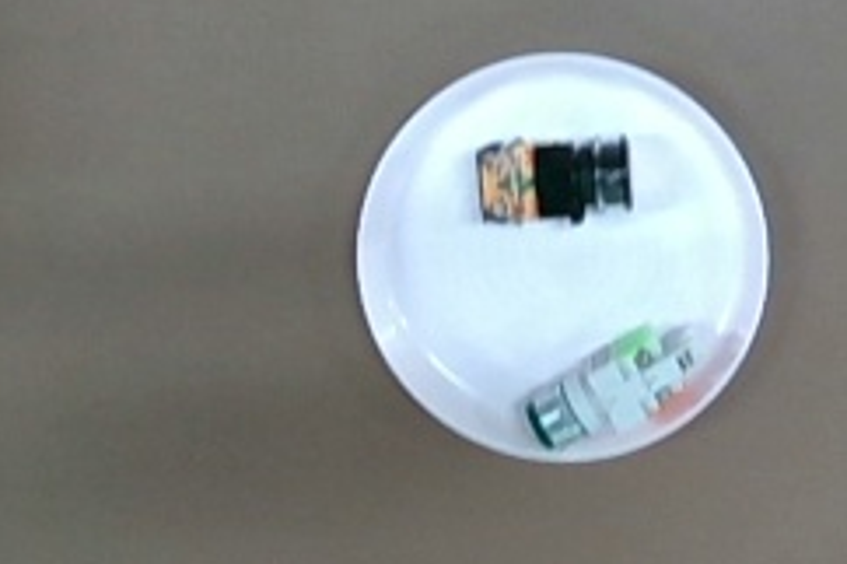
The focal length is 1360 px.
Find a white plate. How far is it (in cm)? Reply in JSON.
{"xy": [484, 310], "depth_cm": 62.7}
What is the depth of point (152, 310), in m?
0.64
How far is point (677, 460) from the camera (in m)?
0.63
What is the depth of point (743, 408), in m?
0.63
